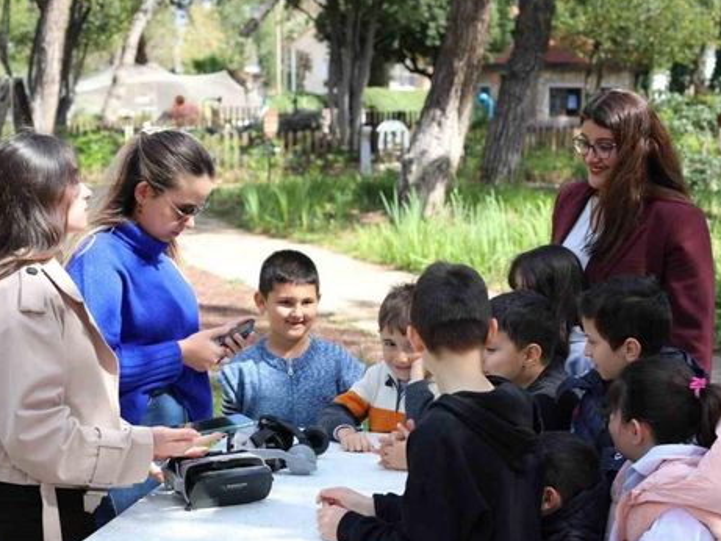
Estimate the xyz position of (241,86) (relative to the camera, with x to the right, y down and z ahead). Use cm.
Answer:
(-455, -704, 4688)

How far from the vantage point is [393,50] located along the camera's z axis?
34.3 m

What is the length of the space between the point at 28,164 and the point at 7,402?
0.56 m

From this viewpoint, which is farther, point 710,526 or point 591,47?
point 591,47

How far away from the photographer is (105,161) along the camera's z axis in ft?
74.3

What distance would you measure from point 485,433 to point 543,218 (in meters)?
10.1

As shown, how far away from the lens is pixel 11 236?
2.83 m

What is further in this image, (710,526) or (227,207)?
(227,207)

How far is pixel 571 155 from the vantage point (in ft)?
76.3

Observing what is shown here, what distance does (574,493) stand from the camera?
283cm

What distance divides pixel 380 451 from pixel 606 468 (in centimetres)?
69

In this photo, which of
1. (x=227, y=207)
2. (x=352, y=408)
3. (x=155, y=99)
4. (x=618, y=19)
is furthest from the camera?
(x=155, y=99)

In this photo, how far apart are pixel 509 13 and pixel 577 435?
3632 cm

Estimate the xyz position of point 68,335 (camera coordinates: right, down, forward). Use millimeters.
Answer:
(-663, 147, 2779)

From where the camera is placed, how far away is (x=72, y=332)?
9.16ft

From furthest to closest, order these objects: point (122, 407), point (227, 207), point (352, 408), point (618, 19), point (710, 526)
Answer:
1. point (618, 19)
2. point (227, 207)
3. point (352, 408)
4. point (122, 407)
5. point (710, 526)

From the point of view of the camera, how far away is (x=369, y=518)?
9.09 ft

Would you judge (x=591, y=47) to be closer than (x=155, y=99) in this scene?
Yes

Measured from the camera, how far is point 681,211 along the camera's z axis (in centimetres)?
376

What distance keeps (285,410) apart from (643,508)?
1627 mm

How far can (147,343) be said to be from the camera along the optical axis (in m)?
3.32

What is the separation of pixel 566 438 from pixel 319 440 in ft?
2.86

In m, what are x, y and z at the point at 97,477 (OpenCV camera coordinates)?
(-0.60, 0.47, 2.78)
